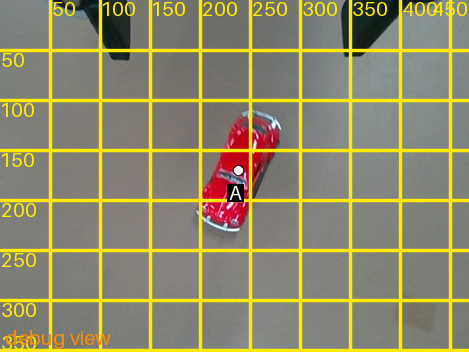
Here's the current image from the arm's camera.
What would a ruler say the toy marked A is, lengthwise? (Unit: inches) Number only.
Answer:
4.7
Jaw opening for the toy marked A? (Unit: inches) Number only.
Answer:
1.7
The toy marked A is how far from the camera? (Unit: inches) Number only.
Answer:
12.5
